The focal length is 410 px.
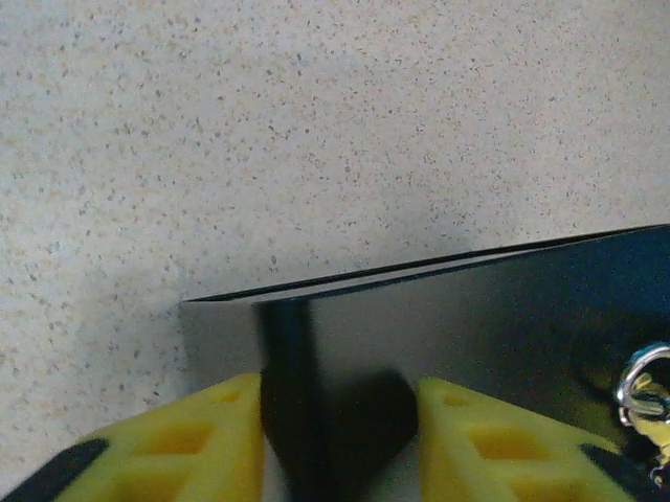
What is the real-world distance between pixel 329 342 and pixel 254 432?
22 millimetres

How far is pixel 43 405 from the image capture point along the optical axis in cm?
20.2

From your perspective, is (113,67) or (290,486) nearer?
(290,486)

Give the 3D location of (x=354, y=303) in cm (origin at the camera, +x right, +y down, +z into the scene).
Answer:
(0.4, 1.2, 8.8)

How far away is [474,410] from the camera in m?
0.073

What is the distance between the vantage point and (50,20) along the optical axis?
215 mm

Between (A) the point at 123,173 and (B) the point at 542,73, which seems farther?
(B) the point at 542,73

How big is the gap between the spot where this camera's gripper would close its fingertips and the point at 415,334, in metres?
0.023

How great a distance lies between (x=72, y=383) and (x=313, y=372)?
0.187 m

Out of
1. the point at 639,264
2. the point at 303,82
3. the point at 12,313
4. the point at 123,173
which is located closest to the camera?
the point at 639,264

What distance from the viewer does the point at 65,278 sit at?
0.210 meters

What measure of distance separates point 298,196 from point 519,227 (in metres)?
0.216

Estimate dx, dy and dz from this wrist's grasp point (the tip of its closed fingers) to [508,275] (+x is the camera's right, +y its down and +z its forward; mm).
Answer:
(48, -27, 22)

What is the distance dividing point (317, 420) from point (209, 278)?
17.8 centimetres

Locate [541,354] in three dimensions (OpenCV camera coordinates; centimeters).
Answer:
(6.2, 3.1, 12.1)

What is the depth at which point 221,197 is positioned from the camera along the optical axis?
0.250 meters

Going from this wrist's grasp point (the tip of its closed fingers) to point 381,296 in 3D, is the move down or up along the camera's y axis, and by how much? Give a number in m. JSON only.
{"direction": "up", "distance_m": 0.024}

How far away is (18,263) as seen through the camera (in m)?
0.202

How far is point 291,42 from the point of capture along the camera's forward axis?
27.8cm

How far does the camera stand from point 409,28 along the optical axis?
1.074 feet

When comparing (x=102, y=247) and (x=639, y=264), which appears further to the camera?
(x=102, y=247)

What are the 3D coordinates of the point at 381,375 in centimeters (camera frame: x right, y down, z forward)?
(1.0, 2.8, 9.0)

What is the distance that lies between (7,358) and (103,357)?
41mm

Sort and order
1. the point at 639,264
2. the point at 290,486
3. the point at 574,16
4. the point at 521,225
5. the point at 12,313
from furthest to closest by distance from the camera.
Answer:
1. the point at 574,16
2. the point at 521,225
3. the point at 12,313
4. the point at 639,264
5. the point at 290,486

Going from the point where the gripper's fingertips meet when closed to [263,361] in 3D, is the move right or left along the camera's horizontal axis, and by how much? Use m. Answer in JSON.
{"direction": "left", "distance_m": 0.017}

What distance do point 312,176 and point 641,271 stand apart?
192 millimetres

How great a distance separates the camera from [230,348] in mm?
113
